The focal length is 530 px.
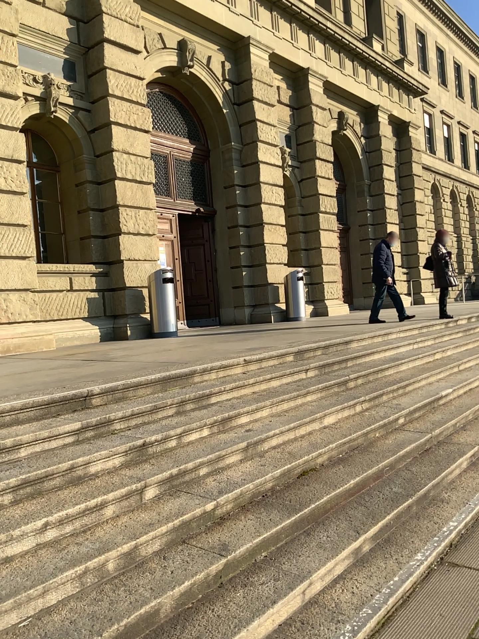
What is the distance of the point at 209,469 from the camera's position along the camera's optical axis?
3.39m

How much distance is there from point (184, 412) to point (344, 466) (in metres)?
1.25

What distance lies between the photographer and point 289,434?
411 cm

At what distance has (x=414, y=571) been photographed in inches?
113

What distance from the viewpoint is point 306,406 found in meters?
4.71

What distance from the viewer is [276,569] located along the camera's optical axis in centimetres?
268

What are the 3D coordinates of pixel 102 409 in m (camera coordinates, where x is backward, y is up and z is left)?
(-3.75, -0.69, 0.96)

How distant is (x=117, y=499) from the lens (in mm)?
2883

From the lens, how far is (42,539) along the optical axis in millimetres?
2484

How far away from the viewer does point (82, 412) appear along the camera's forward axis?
3627mm

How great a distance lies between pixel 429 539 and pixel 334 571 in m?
0.70

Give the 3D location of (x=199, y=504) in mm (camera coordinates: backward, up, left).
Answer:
(-3016, -1091, 221)

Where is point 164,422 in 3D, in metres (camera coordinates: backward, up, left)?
(-3.82, -0.79, 0.53)

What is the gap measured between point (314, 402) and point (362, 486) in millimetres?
1312

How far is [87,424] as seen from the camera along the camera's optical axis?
3.47m

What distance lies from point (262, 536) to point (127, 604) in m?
0.84

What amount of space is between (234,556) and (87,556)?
726mm
